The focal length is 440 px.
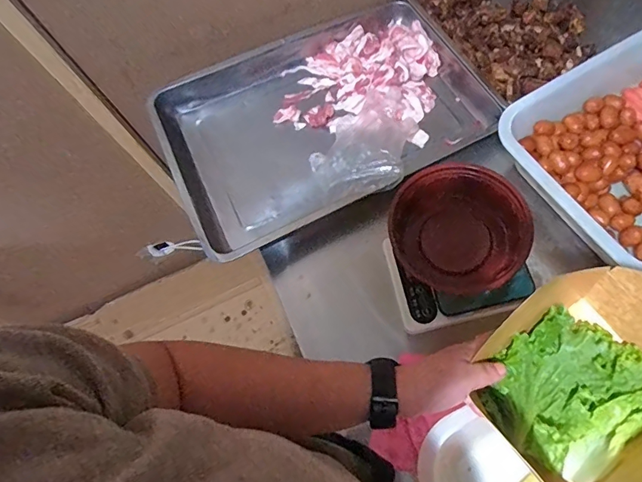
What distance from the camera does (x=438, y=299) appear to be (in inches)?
21.79

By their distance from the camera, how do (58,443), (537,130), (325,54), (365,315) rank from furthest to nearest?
(325,54) > (365,315) > (537,130) > (58,443)

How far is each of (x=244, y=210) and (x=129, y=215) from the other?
603 mm

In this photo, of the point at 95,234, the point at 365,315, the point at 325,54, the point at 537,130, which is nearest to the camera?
the point at 537,130

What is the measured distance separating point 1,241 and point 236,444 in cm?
109.7

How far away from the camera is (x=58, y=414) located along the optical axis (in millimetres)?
207

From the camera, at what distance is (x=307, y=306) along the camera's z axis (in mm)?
680

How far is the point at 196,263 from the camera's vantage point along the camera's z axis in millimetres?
1373

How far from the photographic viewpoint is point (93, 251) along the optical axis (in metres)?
1.227

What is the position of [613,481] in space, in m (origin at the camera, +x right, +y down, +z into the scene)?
(0.256, 0.209, 0.370)

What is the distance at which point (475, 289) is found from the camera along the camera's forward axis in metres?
0.539

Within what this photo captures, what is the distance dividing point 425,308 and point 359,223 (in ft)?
0.558

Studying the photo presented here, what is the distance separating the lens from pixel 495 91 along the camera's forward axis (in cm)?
67.1

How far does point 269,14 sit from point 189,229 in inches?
25.12

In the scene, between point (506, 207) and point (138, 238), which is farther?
point (138, 238)

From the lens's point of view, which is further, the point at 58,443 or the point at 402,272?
the point at 402,272

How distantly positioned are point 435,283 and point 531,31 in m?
0.472

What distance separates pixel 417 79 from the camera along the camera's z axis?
711mm

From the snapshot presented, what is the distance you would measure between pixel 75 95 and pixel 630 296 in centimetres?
89.7

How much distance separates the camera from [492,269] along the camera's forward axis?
53.7 cm

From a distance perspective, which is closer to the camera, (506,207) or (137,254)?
(506,207)

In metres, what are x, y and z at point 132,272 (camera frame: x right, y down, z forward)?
(-0.523, 0.084, 1.321)

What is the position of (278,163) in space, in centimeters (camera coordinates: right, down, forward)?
(-6.6, -12.6, 71.5)
